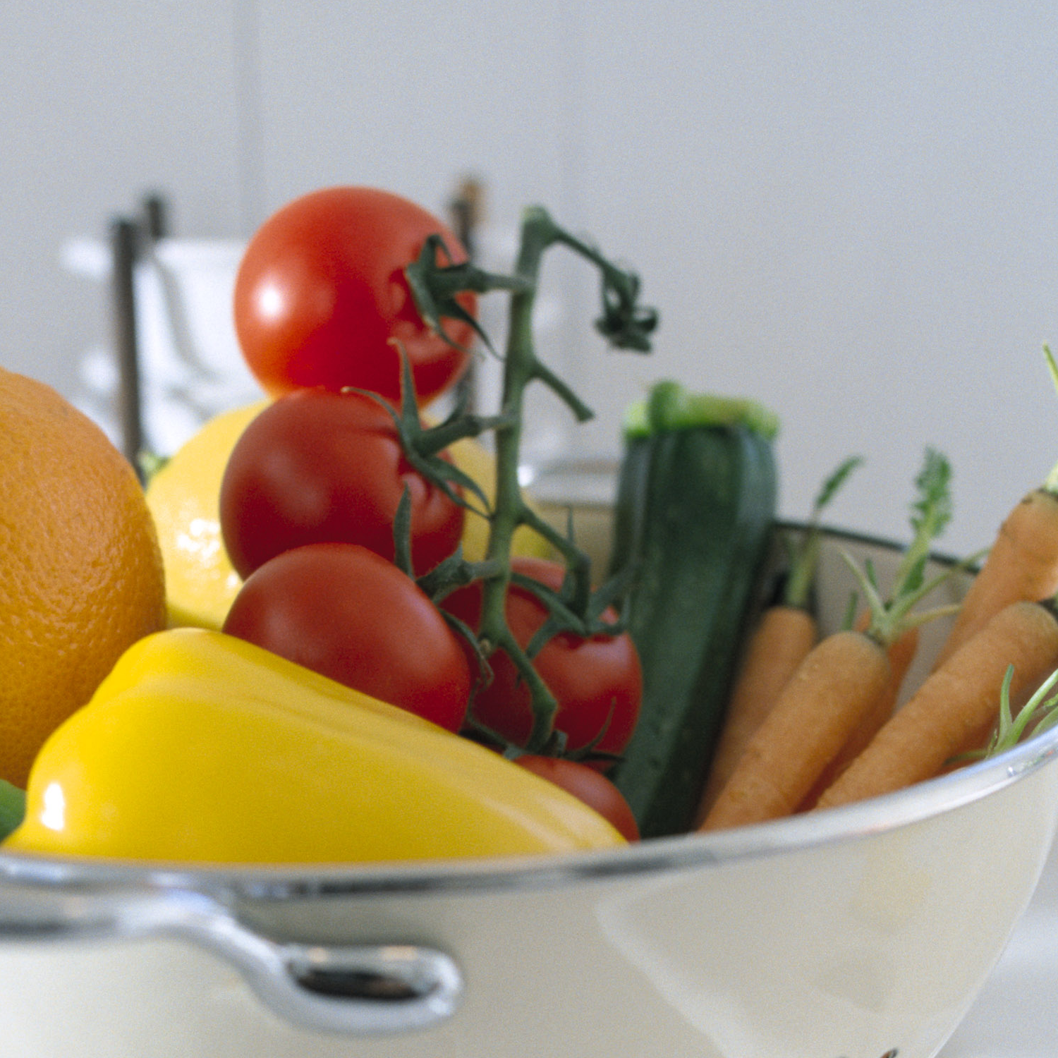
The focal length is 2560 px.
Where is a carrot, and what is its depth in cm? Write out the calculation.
Location: (834, 683)
Endpoints: (726, 829), (951, 475)
Span in the image = sqrt((951 - 726)^2 + (829 - 475)^2) = 419 px
Physical span ≈ 9.0 cm
Distance = focal length * physical span / span in the image = 2560 * 9.0 / 419 = 55.0 cm
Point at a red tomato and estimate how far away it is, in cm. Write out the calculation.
Location: (355, 627)
Endpoints: (252, 575), (468, 685)
Span in the image = sqrt((468 - 252)^2 + (685 - 575)^2) = 242 px
Physical span ≈ 4.4 cm
Distance = focal length * physical span / span in the image = 2560 * 4.4 / 242 = 46.5 cm
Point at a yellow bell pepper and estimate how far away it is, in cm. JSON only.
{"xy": [197, 757], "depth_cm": 41.6}
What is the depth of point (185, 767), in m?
0.415
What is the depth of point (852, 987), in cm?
42.1
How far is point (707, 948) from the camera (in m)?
0.400
